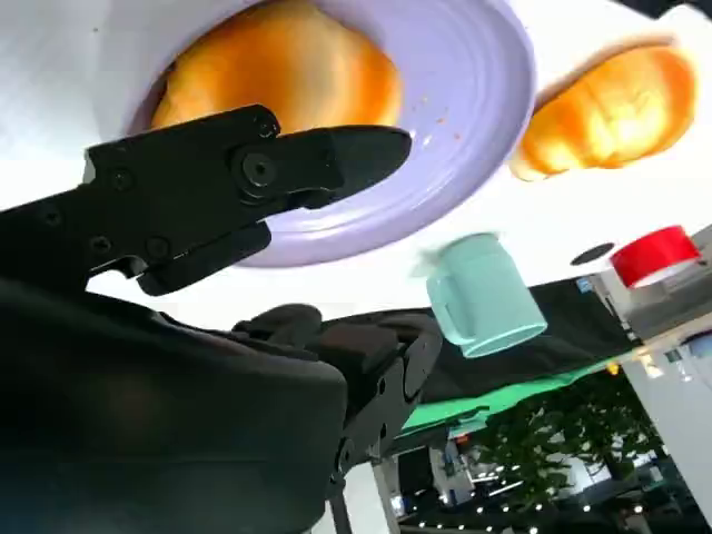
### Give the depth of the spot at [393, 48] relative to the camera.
7.1in.

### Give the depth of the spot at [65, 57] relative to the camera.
6.0in.

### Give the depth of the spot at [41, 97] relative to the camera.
6.4in.

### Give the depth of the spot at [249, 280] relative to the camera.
13.9in.

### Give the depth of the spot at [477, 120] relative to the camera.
9.2in.

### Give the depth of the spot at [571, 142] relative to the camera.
9.5in.

